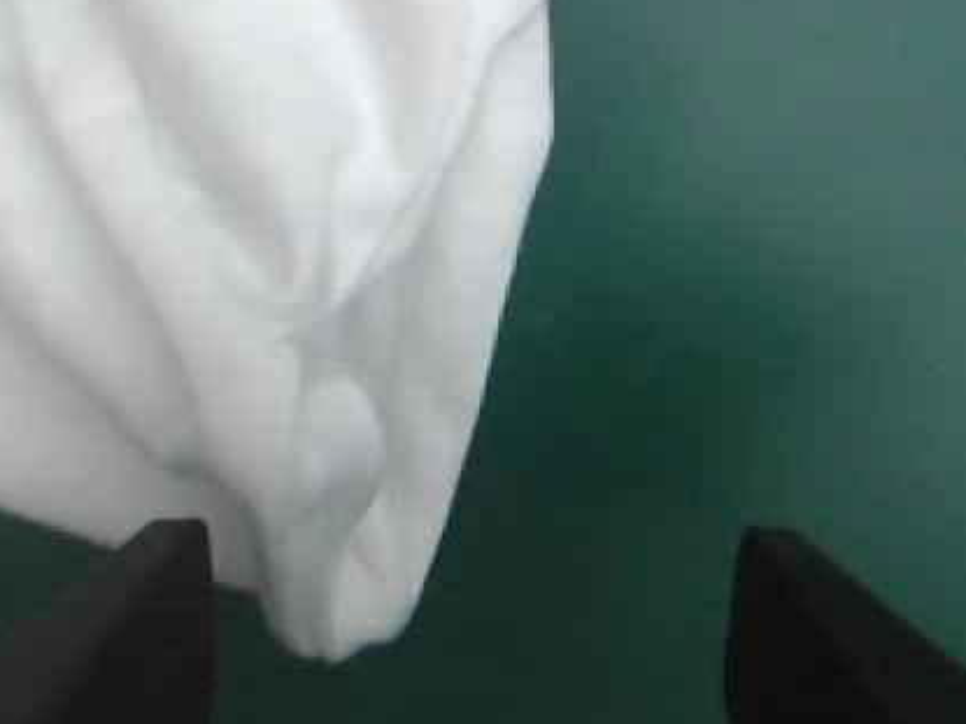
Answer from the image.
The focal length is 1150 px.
Aligning with the white cloth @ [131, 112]. Lateral correction? Vertical correction? -> left 1.6 in, then up 1.8 in
what depth is the white cloth at -> ~5.5 in
